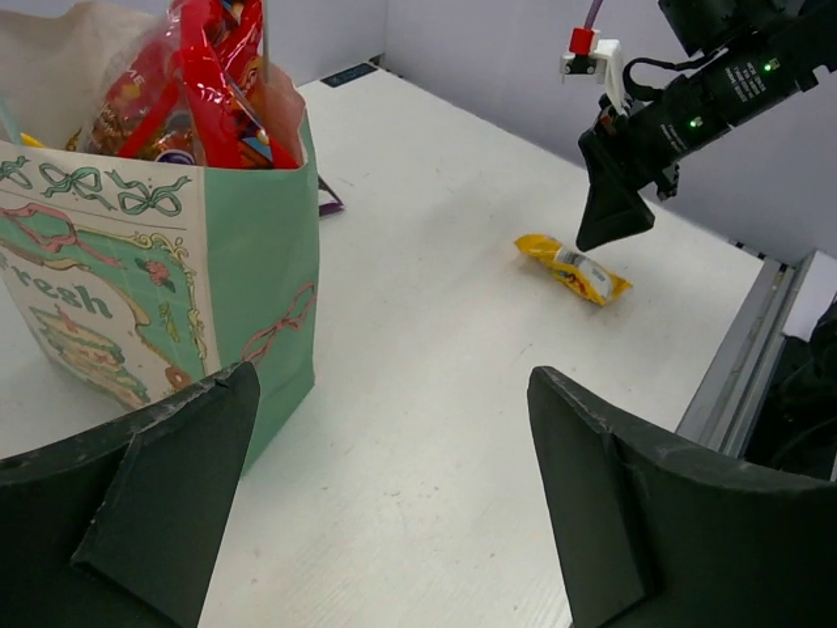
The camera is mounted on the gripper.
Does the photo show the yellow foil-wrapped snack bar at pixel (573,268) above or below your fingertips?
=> Above
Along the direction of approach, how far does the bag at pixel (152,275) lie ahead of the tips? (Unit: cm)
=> Roughly 10 centimetres
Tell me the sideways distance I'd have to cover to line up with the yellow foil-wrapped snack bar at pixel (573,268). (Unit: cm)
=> Right 18 centimetres
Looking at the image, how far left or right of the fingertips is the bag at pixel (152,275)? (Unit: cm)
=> Left 12 centimetres
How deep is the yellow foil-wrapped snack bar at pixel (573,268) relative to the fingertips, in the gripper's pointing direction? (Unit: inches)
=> Roughly 12 inches
